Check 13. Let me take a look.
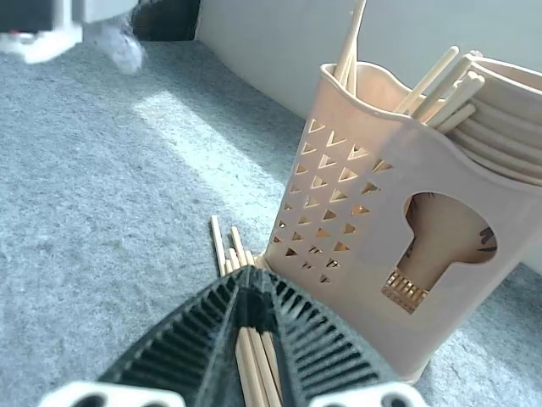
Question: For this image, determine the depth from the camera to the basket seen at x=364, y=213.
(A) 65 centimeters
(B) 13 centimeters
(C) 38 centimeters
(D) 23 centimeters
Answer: D

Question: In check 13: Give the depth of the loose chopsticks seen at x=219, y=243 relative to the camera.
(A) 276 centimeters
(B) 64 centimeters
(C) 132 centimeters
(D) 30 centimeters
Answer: D

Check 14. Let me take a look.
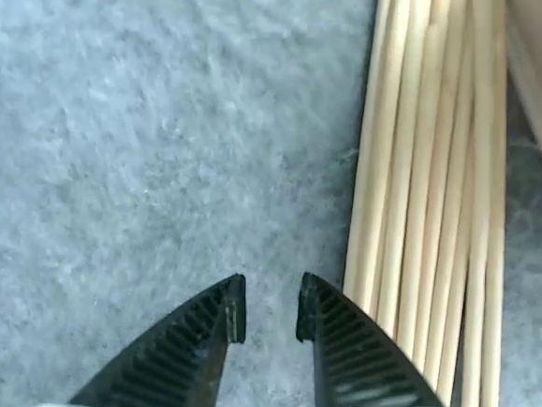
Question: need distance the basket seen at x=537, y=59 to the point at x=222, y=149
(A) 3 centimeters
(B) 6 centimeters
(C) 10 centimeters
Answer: C

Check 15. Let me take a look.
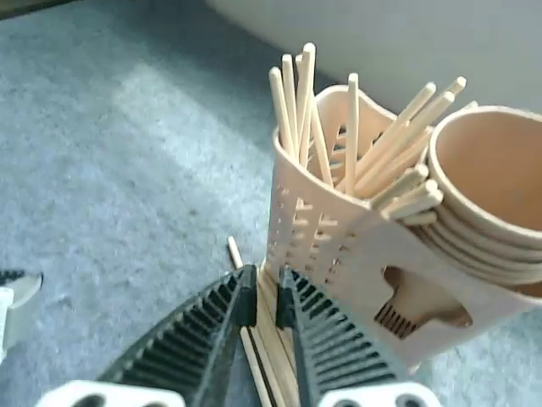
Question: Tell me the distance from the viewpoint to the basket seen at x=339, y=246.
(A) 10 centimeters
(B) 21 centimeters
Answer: B

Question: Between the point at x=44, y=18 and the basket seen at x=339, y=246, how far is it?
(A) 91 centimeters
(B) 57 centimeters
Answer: B

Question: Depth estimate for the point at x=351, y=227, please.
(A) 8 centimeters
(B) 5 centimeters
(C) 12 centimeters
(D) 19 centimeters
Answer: D

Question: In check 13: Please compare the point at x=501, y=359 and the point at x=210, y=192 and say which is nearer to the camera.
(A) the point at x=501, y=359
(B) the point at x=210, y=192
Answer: A

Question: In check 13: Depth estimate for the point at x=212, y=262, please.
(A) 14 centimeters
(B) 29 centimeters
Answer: B

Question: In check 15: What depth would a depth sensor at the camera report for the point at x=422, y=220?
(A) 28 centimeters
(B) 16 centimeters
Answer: B

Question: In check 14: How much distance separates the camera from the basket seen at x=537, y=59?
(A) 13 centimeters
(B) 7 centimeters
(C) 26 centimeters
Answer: A

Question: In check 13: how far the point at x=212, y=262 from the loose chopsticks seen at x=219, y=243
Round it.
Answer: 2 centimeters

